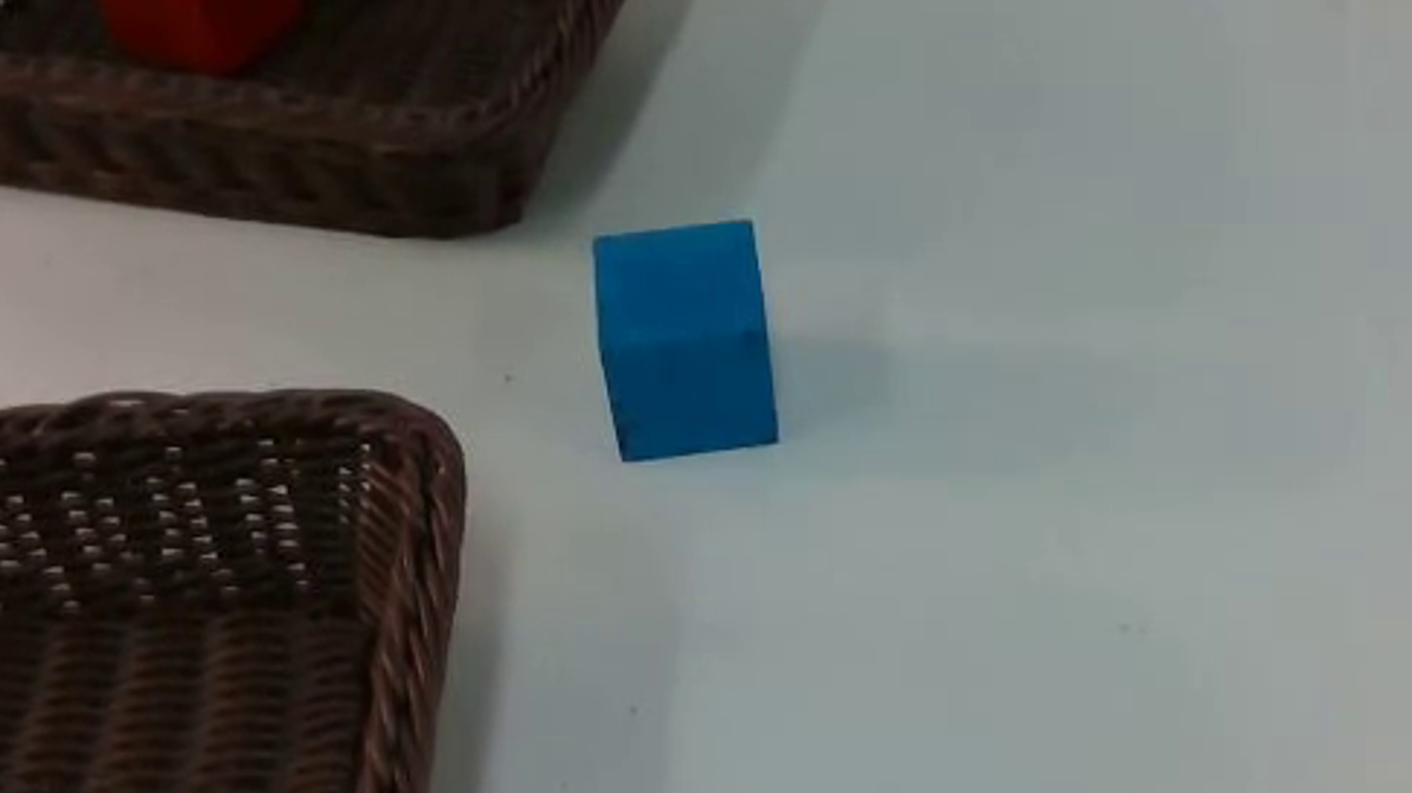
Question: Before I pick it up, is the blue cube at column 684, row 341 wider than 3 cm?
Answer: Yes.

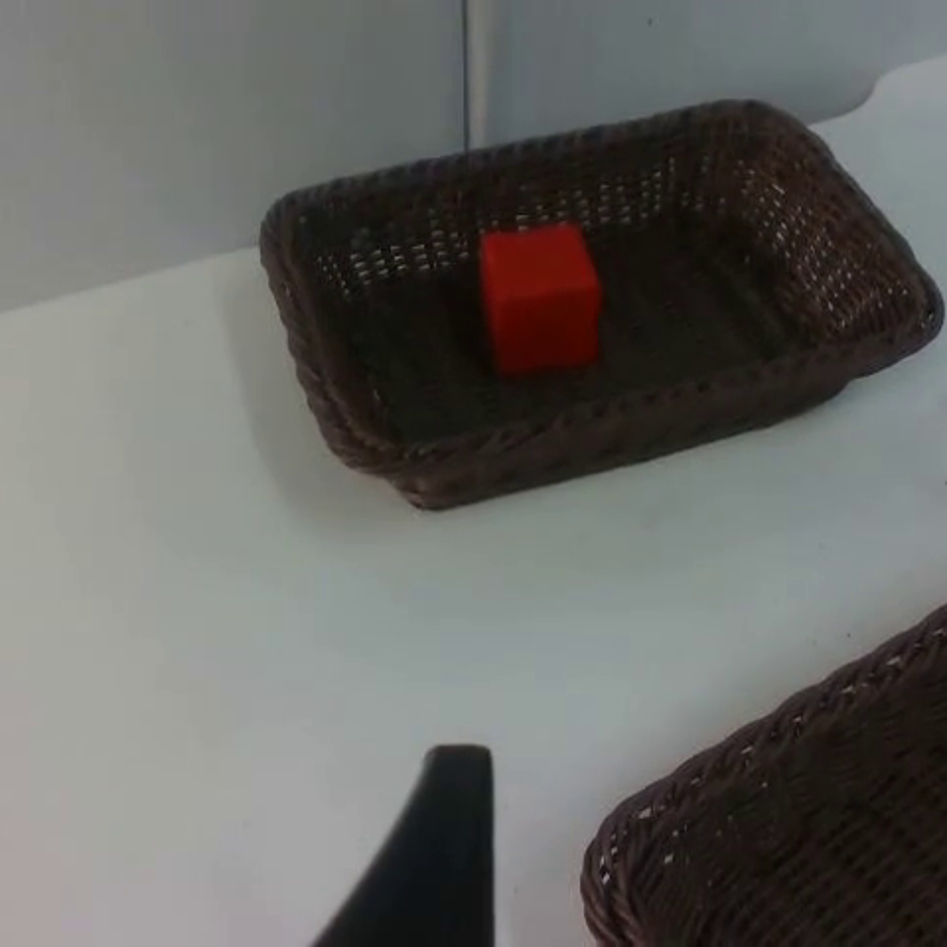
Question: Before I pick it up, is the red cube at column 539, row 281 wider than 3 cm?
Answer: Yes.

